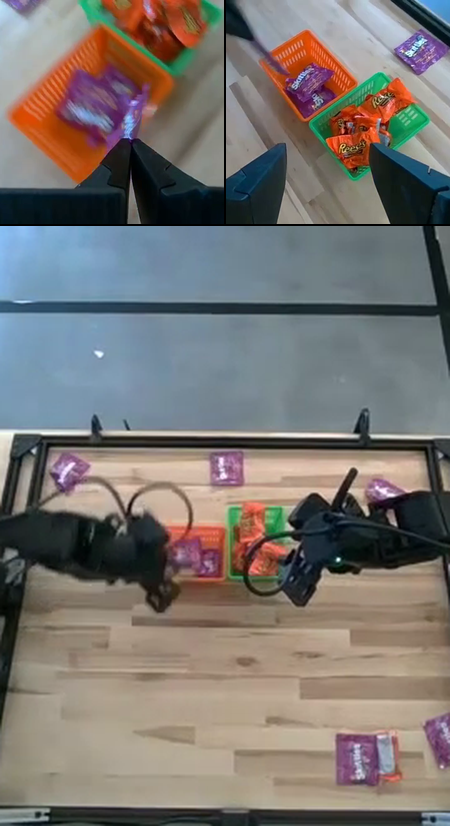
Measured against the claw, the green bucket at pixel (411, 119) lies right.
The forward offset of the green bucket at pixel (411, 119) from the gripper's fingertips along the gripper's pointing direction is 22.4 cm.
